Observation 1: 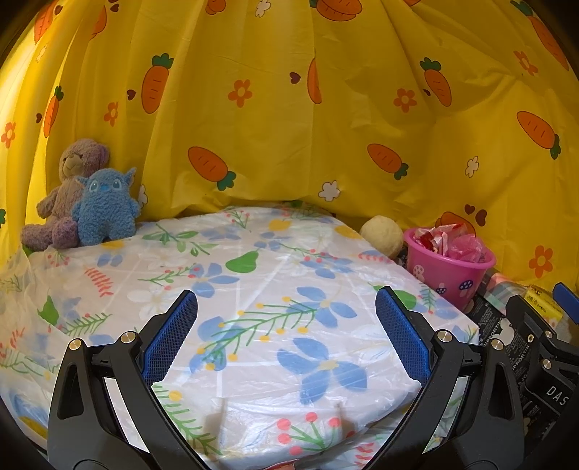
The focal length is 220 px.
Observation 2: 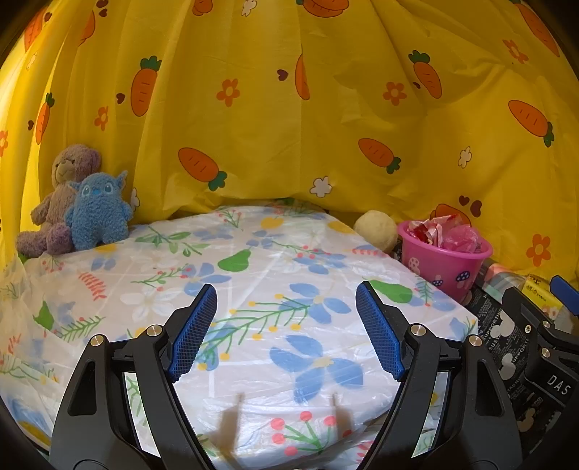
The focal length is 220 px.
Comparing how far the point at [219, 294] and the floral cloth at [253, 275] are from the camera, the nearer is the point at [219, 294].
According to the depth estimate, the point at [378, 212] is 62 centimetres from the camera.
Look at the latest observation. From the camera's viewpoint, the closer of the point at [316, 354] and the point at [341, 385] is the point at [341, 385].
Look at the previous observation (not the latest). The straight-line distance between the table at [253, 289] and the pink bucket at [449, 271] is 35 centimetres.
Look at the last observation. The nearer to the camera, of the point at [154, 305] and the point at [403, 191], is the point at [154, 305].
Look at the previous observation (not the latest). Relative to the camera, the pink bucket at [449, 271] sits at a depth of 32 centimetres.
